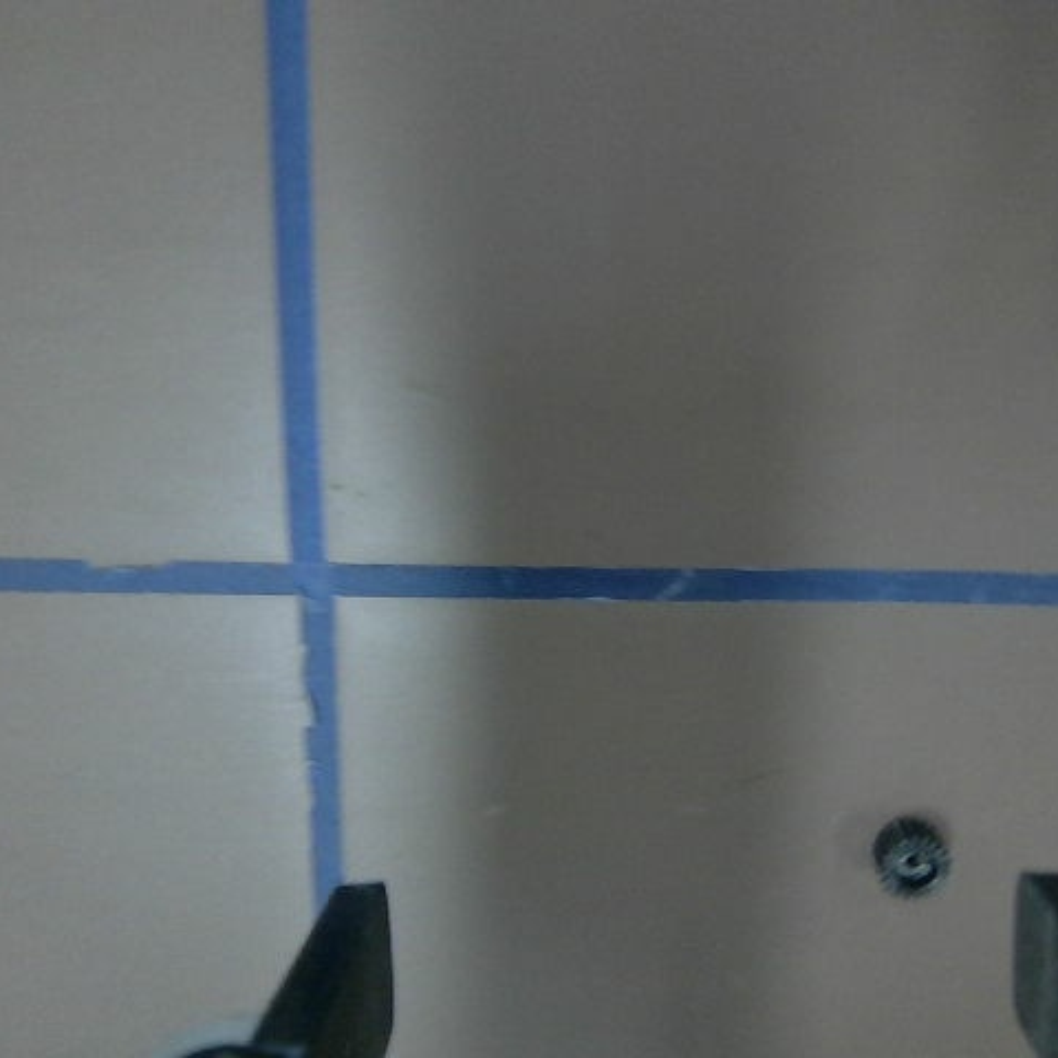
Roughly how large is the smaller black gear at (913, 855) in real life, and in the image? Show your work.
True size ≈ 2.1 cm
Edges: (878, 866), (944, 846)
Size in pixels = √((944 − 878)² + (866 − 846)²) = 69 px
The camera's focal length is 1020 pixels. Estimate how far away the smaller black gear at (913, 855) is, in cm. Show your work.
Distance from the camera = focal length × true size ÷ size in pixels = 1020 × 2.1 ÷ 69 = 31.0 cm
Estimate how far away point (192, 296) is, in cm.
26.9
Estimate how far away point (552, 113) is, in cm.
25.7
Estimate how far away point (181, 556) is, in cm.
29.0
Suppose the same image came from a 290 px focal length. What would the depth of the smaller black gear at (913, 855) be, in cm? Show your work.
Distance from the camera = focal length × true size ÷ size in pixels = 290 × 2.1 ÷ 69 = 8.8 cm
